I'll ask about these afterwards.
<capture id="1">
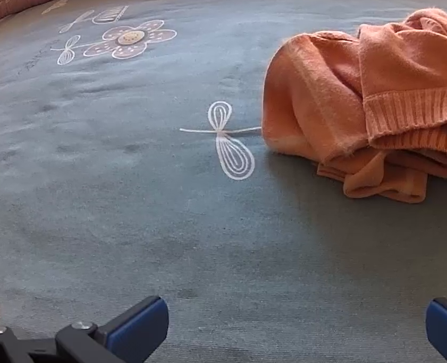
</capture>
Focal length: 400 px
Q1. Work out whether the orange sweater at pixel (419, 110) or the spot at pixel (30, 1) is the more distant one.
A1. the spot at pixel (30, 1)

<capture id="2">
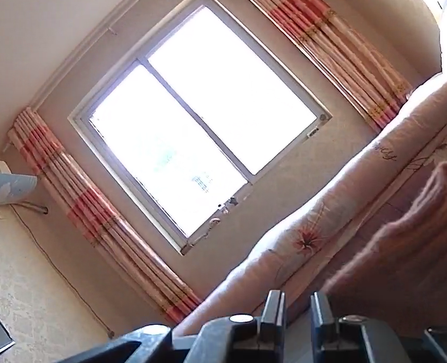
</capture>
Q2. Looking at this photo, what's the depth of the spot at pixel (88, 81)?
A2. 289.8 centimeters

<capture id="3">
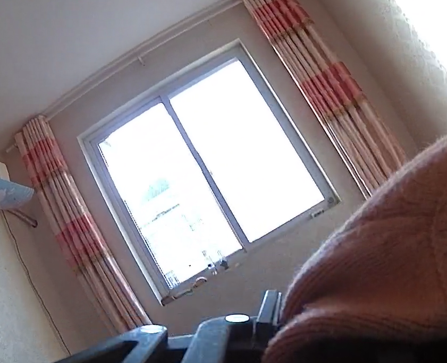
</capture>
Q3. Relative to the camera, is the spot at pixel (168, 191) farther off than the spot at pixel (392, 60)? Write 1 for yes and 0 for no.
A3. 1

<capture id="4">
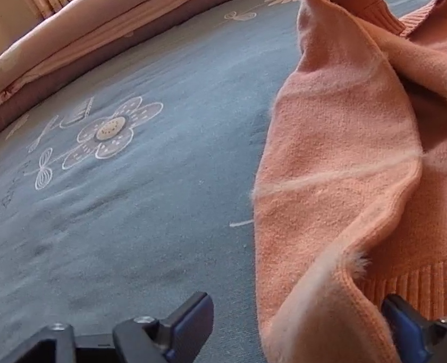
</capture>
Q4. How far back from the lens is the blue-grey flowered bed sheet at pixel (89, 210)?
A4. 42.0 centimeters

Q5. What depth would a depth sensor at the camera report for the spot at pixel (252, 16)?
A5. 72.1 centimeters

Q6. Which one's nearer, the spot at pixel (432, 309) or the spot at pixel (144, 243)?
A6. the spot at pixel (432, 309)

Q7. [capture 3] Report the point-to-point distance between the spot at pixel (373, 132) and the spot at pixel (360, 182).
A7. 33.8 centimeters

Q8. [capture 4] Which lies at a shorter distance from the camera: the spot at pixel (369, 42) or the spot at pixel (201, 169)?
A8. the spot at pixel (369, 42)

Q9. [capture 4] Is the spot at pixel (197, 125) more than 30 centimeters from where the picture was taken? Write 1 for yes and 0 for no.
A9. 1

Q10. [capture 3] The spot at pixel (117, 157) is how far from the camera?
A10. 293.6 centimeters

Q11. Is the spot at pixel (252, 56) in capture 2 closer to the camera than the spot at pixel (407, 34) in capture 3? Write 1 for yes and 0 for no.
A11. 0

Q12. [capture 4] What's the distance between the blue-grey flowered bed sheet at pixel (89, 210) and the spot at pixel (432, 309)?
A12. 36.2 centimeters

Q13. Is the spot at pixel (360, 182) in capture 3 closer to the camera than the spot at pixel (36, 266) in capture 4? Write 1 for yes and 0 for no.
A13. 0

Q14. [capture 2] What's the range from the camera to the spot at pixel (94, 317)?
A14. 251.7 centimeters

